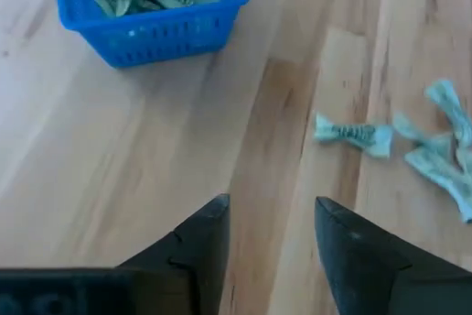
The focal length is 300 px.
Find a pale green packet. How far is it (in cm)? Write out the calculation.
Location: (369, 135)
Edges: (316, 130), (391, 143)
Span in the image = √((391 − 316)² + (143 − 130)²) = 76 px
Actual span ≈ 5.6 cm
Depth = focal length × actual span ÷ span in the image = 300 × 5.6 ÷ 76 = 22.1 cm
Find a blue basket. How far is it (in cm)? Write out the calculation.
Location: (144, 38)
Edges: (70, 30), (230, 30)
Span in the image = 230 − 70 = 160 px
Actual span ≈ 10.2 cm
Depth = focal length × actual span ÷ span in the image = 300 × 10.2 ÷ 160 = 19.1 cm
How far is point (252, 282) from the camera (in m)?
0.182
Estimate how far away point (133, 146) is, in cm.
20.6
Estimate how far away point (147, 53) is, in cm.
21.3
